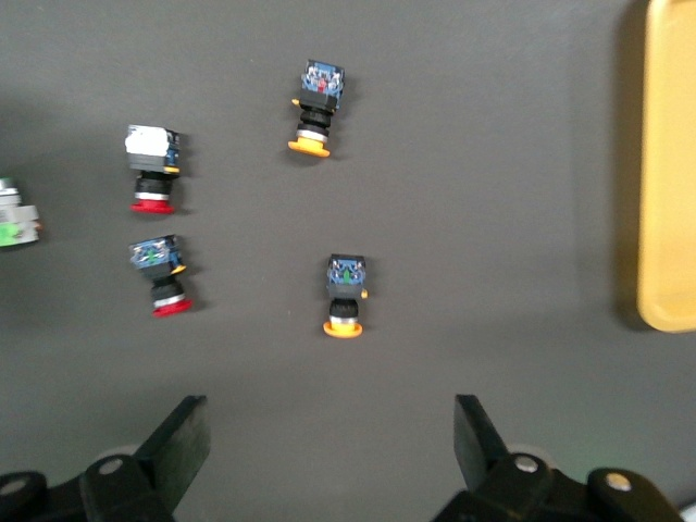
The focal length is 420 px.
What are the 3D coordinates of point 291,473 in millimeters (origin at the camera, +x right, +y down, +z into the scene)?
(-69, 246, 488)

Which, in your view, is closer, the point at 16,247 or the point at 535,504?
the point at 535,504

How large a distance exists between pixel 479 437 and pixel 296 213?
330 mm

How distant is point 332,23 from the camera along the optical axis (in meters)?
0.38

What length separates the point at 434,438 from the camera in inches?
18.93

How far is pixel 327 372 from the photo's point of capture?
0.46 metres

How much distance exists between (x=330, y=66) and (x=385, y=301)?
23.2 centimetres

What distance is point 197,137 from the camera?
401 millimetres

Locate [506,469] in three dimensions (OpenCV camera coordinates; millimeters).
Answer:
(39, 52, 105)

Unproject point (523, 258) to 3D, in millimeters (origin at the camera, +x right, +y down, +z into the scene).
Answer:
(178, -5, 433)

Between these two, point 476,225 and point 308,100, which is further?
point 476,225

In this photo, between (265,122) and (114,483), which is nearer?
(114,483)

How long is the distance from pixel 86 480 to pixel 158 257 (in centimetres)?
32.4

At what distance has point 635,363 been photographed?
46.3 centimetres

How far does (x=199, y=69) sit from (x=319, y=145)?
134 mm

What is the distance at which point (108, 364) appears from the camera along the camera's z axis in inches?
17.78

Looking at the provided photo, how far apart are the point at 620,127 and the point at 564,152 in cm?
5.7

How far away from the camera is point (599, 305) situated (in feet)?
1.46

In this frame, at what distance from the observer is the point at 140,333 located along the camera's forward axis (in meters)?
0.45

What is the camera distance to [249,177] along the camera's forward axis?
1.350 ft

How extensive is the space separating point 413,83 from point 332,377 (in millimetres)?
313

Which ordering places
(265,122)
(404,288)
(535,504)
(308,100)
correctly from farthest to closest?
1. (404,288)
2. (265,122)
3. (308,100)
4. (535,504)

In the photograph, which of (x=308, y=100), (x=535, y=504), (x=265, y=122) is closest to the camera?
(x=535, y=504)
